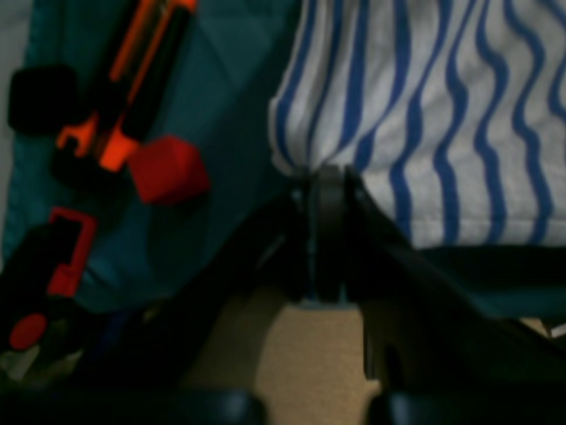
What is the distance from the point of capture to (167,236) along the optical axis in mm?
229

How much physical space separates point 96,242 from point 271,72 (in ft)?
0.551

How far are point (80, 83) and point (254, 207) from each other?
155 millimetres

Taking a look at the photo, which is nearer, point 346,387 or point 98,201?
point 98,201

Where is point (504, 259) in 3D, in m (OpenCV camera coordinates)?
(0.125, 0.027, 0.166)

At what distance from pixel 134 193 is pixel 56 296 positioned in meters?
0.086

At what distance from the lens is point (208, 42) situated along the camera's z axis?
22.2cm

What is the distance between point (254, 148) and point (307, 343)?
87.8cm

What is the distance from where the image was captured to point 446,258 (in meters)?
0.173

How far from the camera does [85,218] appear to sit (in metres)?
0.239

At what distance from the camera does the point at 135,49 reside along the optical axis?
217 mm

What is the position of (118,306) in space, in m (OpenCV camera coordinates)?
(-0.115, 0.067, 0.242)

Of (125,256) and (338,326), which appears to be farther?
(338,326)

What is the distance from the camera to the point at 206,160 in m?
0.222

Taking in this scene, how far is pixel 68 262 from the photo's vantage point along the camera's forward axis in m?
0.237

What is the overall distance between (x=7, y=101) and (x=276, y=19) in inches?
8.40

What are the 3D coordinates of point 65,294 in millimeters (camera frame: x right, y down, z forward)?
(-148, 57, 239)

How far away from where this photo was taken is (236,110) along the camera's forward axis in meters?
0.216

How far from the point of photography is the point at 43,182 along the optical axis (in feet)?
0.832

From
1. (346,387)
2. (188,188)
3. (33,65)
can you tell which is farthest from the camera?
(346,387)

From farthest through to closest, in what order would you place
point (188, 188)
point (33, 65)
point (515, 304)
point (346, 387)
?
point (346, 387), point (33, 65), point (188, 188), point (515, 304)

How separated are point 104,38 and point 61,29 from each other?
3.8 centimetres

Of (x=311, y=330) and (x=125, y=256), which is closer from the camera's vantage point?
(x=125, y=256)
